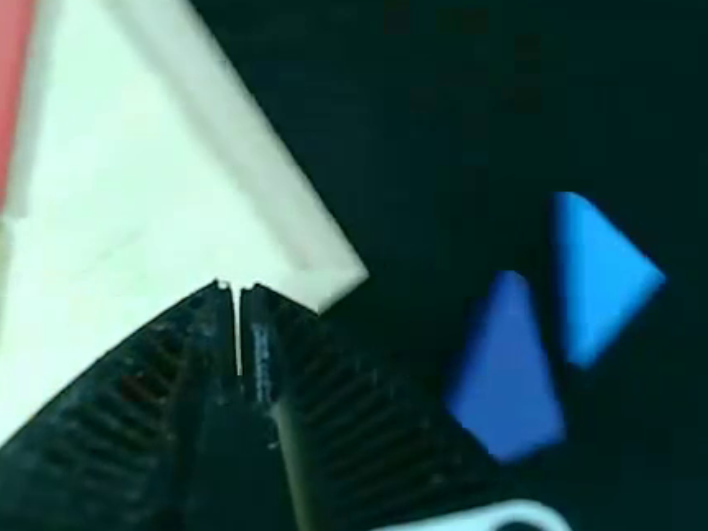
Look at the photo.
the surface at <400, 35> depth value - 185 mm
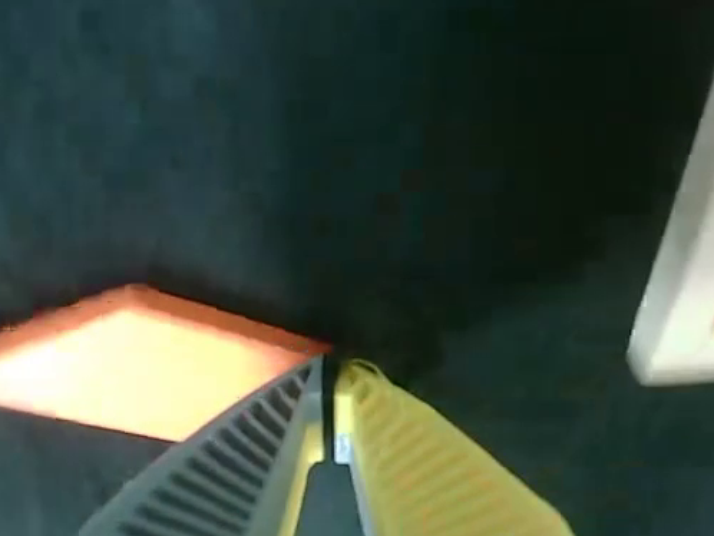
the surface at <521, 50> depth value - 84 mm
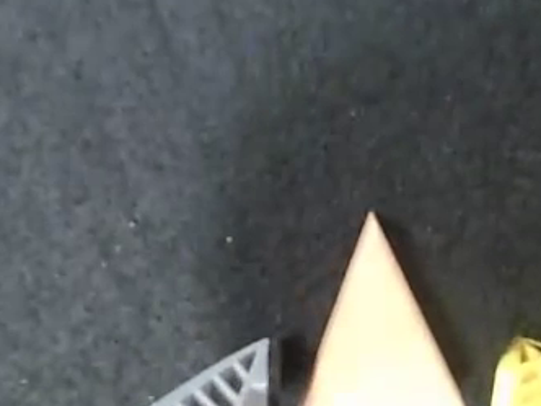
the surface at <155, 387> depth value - 120 mm
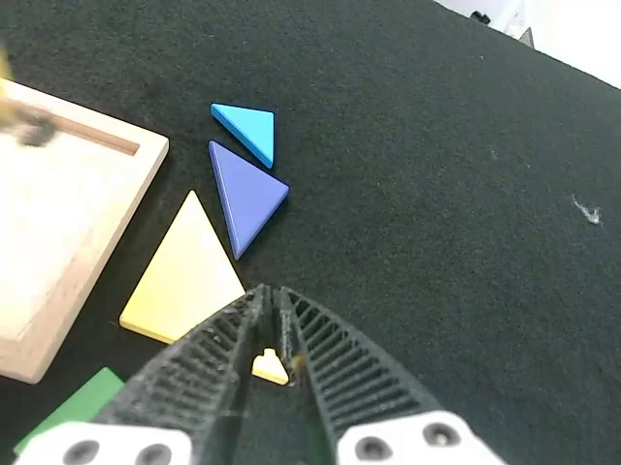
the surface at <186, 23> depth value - 267 mm
